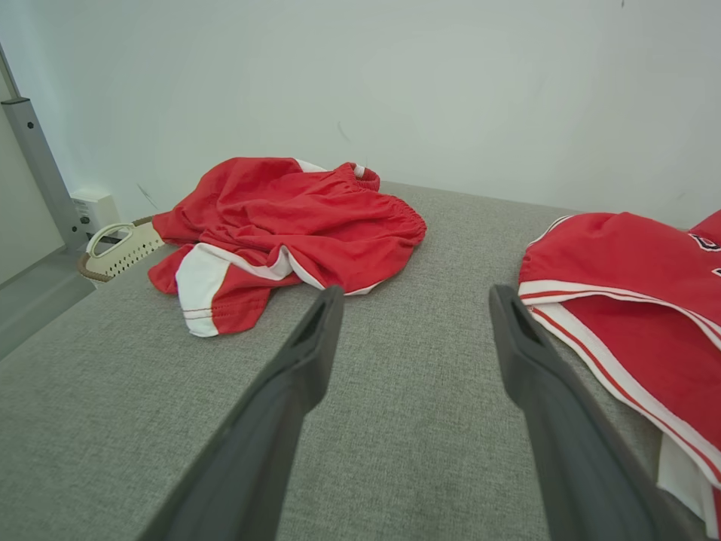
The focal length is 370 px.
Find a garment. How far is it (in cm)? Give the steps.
Location: (282, 223)
Opposite edges: (149, 271), (394, 197)
Size in the image = sqrt((394 - 149)**2 + (271 - 197)**2) = 256 px
Real size ~ 19.2 cm
Depth = focal length * real size / size in the image = 370 * 19.2 / 256 = 27.8 cm
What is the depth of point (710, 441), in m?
0.16
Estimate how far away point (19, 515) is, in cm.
15.1
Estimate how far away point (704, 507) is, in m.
0.16
